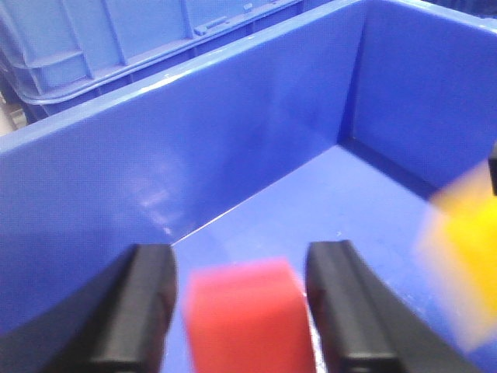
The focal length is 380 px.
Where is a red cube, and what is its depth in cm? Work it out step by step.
Position in the image: (245, 318)
Opposite edges: (187, 331), (307, 314)
Size in the image = sqrt((307 - 187)^2 + (331 - 314)^2) = 121 px
Real size: about 3.3 cm
Distance from the camera = focal length * real size / size in the image = 380 * 3.3 / 121 = 10.4 cm
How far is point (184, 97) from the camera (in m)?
0.312
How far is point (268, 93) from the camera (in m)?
0.367
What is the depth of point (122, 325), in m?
0.078
